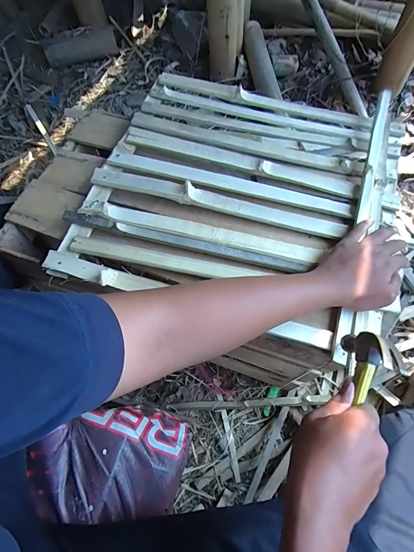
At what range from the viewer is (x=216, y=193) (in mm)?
506

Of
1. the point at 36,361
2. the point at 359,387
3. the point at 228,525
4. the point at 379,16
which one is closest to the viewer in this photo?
the point at 36,361

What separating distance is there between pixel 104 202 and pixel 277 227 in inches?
11.02

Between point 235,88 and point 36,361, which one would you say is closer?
point 36,361

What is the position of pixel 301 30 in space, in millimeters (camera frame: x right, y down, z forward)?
(347, -906, 1117)

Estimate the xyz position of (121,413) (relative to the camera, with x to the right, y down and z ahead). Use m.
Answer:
(-0.140, 0.225, 0.496)

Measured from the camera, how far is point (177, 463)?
486 millimetres

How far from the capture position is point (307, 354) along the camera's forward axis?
44.5 centimetres

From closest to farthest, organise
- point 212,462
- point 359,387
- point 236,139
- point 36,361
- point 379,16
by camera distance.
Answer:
point 36,361, point 359,387, point 236,139, point 212,462, point 379,16

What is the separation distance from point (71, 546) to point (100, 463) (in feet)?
0.307

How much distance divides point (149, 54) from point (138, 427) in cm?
122.4

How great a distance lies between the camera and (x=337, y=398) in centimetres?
32.3

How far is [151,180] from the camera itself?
0.501 m

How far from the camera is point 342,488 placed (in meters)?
0.260

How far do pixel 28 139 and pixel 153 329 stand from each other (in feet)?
3.199

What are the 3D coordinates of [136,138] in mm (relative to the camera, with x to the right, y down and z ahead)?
(-128, -249, 549)

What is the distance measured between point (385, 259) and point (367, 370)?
0.559 ft

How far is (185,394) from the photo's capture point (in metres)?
0.720

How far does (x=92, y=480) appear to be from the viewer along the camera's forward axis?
44.1 cm

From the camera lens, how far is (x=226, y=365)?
28.03 inches

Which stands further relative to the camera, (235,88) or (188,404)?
(188,404)

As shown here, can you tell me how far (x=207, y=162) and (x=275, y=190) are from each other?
0.131 meters

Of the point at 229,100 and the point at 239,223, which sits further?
the point at 229,100
